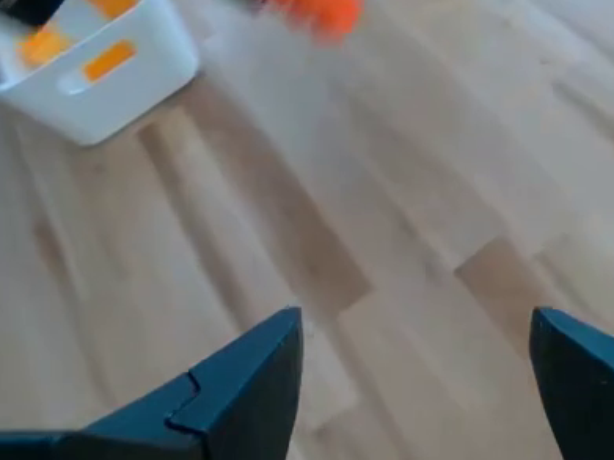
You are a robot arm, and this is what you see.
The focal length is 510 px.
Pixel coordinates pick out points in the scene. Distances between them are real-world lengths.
The distance separating the spot at 396,377 and the spot at 451,140 is roughly 6.4 inches.
Taking depth into account, the spot at 481,157 and the spot at 515,449 are 7.1 inches apart.
The distance between the lens and the spot at 396,377 is 11.2 inches.
Measured in 3D, the distance from the spot at 68,189 to the spot at 432,369 is 12.4 inches.
